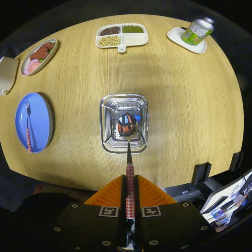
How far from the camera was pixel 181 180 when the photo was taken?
10.86 inches

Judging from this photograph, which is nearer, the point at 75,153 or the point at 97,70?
the point at 97,70

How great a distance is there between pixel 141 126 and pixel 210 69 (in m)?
0.296

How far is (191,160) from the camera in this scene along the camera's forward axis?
0.876ft

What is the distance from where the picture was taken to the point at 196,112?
0.829ft

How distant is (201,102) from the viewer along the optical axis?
0.815ft

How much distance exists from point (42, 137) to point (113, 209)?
34.1 centimetres

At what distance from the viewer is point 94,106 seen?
274mm

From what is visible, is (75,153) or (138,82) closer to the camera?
(138,82)

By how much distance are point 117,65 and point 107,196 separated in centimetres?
30.6

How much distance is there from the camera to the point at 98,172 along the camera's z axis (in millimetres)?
294

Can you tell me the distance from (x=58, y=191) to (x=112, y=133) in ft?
1.047

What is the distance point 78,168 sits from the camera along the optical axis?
11.81 inches

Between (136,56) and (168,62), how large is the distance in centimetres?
8.6

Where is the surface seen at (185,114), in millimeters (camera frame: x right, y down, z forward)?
(147, -34, 256)

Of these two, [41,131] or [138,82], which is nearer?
[138,82]

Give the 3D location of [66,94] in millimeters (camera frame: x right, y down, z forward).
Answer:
(-166, -103, 277)

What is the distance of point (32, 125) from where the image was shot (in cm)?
28.9

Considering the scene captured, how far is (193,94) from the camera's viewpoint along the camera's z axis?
24.8 cm

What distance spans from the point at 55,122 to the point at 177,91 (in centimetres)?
34.1

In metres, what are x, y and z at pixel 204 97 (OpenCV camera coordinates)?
(0.207, -0.092, 0.246)
